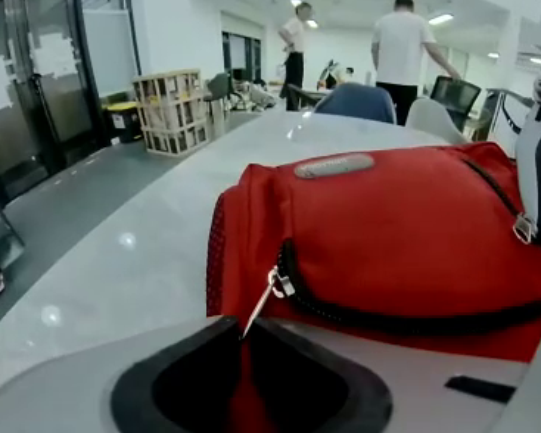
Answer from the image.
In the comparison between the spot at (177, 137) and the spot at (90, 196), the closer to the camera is the spot at (90, 196).
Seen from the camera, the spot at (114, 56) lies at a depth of 7 ft.
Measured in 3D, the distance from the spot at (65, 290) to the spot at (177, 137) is 8 ft.
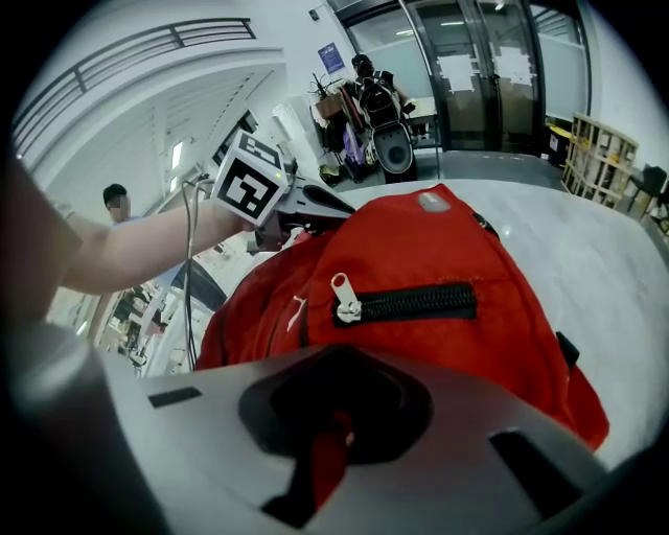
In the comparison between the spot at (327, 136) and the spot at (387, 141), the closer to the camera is the spot at (387, 141).
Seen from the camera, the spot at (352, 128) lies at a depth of 6 ft.
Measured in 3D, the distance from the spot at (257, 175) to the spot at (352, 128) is 8 ft.
